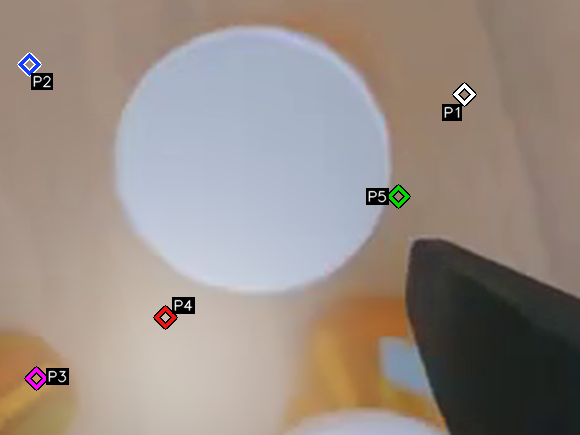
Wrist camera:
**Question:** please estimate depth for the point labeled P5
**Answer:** 20.6cm.

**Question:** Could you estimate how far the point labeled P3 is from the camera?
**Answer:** 22.0cm.

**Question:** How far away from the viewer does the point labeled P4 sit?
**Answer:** 22.2cm.

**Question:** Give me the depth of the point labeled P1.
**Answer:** 19.7cm.

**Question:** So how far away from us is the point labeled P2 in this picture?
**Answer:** 20.3cm.

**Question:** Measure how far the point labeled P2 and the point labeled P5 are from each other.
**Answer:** 9.8cm.

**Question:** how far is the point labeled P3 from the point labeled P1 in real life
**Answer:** 13.1cm.

